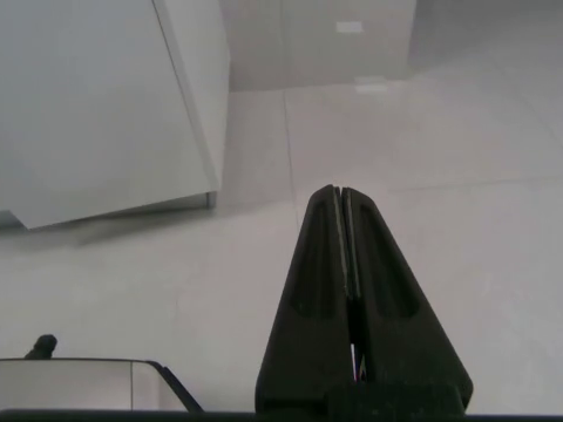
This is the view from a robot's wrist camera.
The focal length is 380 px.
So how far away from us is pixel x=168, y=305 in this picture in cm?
82.0

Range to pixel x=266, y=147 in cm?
110.5

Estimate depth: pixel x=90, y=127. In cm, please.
71.8

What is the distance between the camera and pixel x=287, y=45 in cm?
123.1

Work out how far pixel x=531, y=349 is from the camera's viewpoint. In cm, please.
67.8

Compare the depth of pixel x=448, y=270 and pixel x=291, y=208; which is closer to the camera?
pixel x=448, y=270

